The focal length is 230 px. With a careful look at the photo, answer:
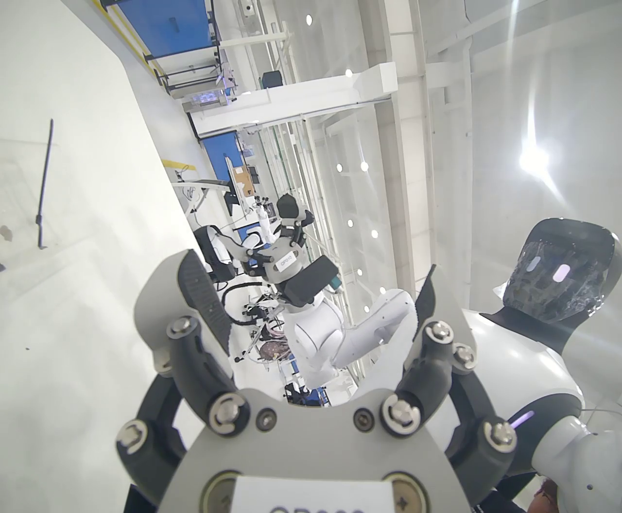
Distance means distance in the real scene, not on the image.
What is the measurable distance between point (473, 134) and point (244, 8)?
442.3cm

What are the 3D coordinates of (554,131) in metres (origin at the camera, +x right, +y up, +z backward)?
(2.462, 1.288, -2.150)

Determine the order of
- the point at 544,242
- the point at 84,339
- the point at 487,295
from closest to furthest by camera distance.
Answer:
the point at 84,339
the point at 544,242
the point at 487,295

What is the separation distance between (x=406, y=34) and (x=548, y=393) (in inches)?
178.99

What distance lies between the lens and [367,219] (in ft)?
16.55

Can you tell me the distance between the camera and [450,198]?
11.463 feet

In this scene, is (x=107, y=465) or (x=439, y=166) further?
(x=439, y=166)

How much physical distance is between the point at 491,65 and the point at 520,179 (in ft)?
4.49

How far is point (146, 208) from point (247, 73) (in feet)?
17.70

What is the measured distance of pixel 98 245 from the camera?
289 millimetres

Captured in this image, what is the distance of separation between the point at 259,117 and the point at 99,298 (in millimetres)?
4461

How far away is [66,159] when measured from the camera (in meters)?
0.27

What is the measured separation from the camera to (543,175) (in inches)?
93.26

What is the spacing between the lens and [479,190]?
3065 mm

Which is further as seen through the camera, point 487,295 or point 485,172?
point 487,295

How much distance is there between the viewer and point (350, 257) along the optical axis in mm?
6023

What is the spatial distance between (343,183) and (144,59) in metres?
4.04

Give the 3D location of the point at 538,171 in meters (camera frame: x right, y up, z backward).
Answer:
(2.466, 0.937, -2.392)

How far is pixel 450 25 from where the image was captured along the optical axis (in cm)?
277.3

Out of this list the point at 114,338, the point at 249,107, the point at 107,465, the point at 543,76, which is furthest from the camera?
the point at 249,107

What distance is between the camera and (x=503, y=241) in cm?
296.4

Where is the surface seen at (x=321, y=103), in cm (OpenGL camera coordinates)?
(12.0, 261.0, -389.1)

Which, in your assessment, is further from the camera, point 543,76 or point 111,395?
point 543,76
